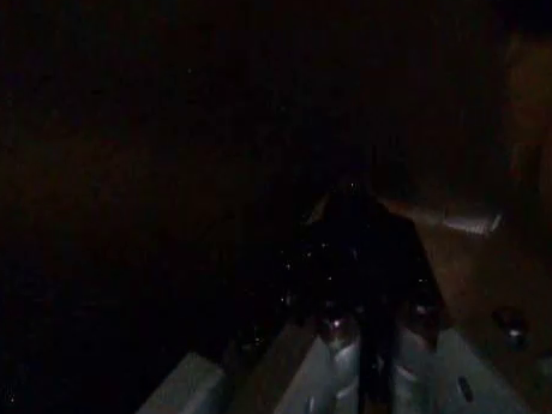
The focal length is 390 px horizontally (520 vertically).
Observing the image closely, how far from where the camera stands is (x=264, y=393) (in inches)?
2.69

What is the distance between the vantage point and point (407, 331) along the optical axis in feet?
0.272

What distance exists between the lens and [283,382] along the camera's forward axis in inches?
2.76

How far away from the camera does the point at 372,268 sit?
3.95 inches

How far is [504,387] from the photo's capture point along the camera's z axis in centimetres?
6.2

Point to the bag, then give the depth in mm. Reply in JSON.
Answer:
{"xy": [361, 250], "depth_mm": 105}

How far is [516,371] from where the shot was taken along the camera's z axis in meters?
0.064

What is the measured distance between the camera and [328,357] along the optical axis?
0.082 m

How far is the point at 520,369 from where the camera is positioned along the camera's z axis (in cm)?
6.5
